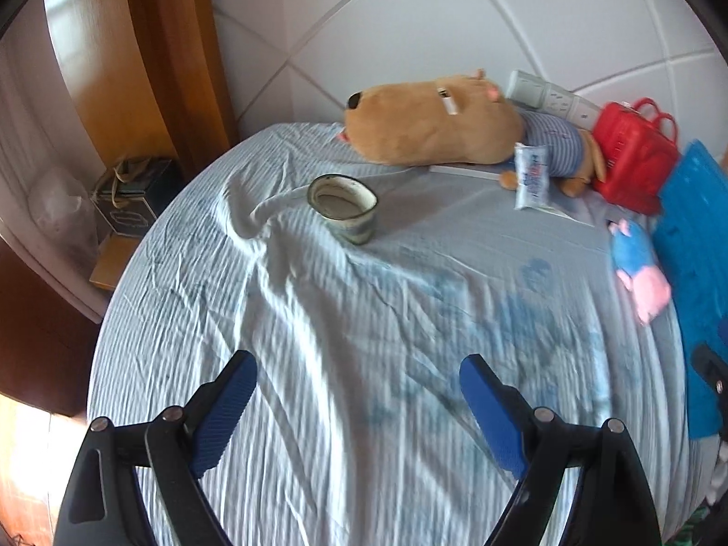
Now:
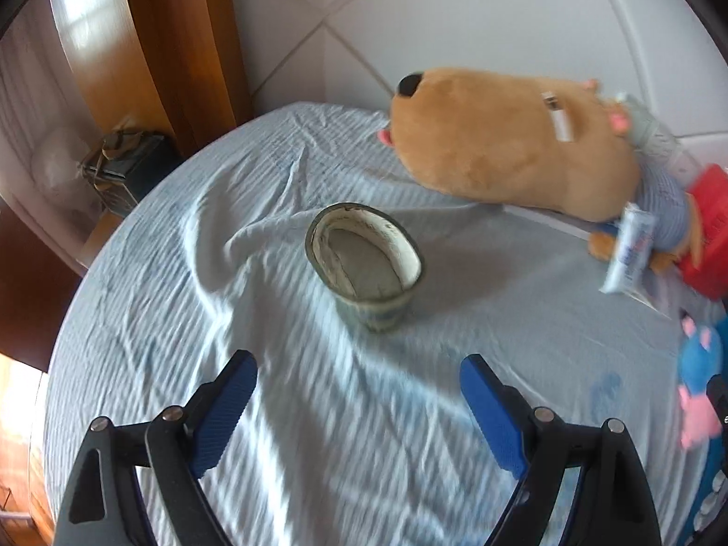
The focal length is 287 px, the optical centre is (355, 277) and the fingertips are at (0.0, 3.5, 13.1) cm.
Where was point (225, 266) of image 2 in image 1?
[253, 225]
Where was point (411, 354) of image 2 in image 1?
[381, 252]
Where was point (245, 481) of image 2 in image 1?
[287, 353]
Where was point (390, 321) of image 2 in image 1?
[364, 235]
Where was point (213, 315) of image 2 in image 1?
[250, 254]
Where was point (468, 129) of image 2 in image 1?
[392, 121]
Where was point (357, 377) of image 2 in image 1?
[351, 269]
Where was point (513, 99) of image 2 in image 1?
[418, 97]
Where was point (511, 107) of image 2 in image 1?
[417, 102]
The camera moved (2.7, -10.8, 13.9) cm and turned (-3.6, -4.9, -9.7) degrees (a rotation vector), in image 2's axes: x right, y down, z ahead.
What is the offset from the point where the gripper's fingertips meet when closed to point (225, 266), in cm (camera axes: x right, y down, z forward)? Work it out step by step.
Same point in image 1: (253, 225)
Lens distortion: too large to triangulate
Estimated depth ~ 25.0 cm
Right of the camera ~ -12.2 cm
Down from the camera ~ -1.1 cm
From the fingertips = (right, down, depth) - fingertips = (-12.2, -1.1, 25.0) - (0.0, 3.5, 13.1) = (-12.2, -4.6, 11.9) cm
If I closed now, would that point be between the fingertips? no
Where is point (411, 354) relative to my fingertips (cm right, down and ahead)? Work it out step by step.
Same point in image 1: (381, 252)
Lens distortion: small
With the camera's turn undone = (381, 252) rotated by (3.6, 4.9, 9.7) degrees = (412, 240)
Disparity in y = 240 - 354 = -114 px
Pixels from centre = 240 - 277 = -37 px
Depth = (focal length * move down - pixels from centre * move ahead) / disparity = (287 * (-10.8) - (-37) * 13.9) / (-114) = (-3099.6 - (-514.3)) / (-114) = -2585.3 / (-114) = 22.7 cm
Right of the camera ~ 4.7 cm
Down from the camera ~ 6.3 cm
From the fingertips = (right, down, depth) - fingertips = (4.7, 6.3, 22.7) - (0.0, 3.5, 13.1) = (4.7, 2.8, 9.6) cm
If I closed now, would that point be between the fingertips? no
